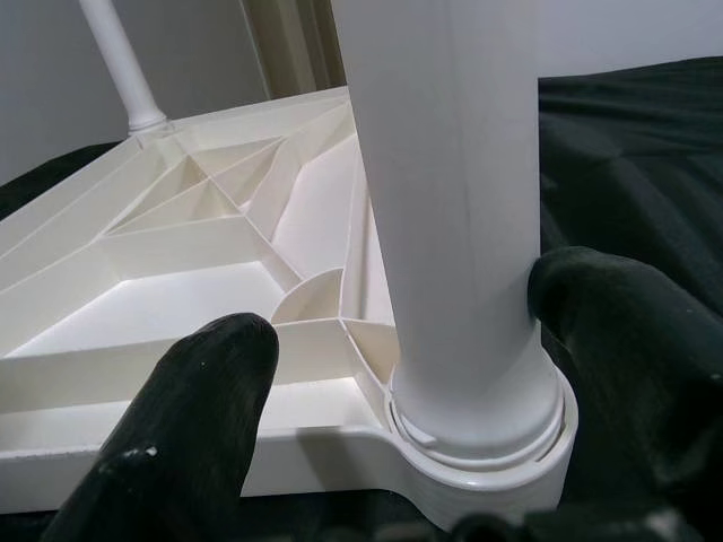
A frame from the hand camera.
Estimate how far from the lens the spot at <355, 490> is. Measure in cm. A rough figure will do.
14
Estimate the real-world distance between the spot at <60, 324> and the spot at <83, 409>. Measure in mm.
92
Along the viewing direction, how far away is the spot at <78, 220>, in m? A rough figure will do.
0.30
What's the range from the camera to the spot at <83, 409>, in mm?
179
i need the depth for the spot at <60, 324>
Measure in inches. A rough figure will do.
10
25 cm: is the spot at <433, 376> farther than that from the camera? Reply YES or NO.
NO
